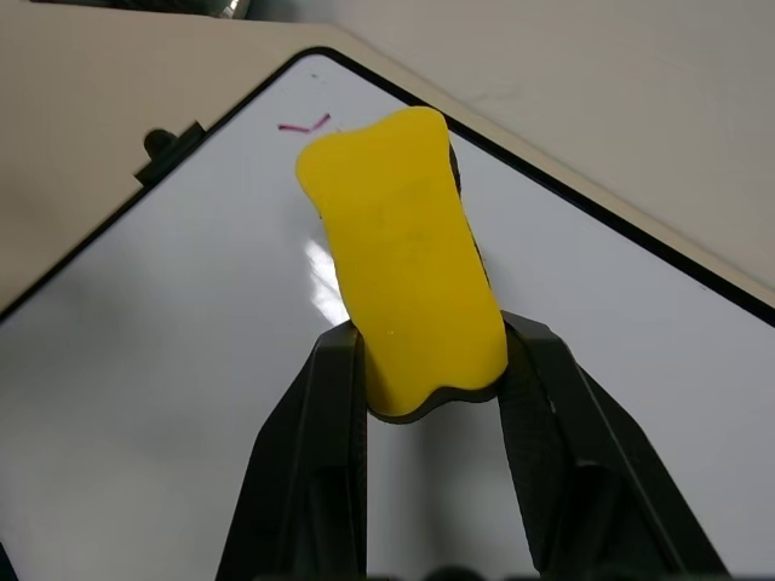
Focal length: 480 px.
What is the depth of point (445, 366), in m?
0.088
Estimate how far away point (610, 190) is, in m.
0.157
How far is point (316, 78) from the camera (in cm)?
18.9
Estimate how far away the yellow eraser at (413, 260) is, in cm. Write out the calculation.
Actual size ~ 2.9 cm
Endpoints: (340, 284), (474, 242)
Size in pixels = sqrt((474 - 340)**2 + (284 - 242)**2) = 140 px
Distance from the camera = focal length * actual size / size in pixels = 480 * 2.9 / 140 = 9.9 cm
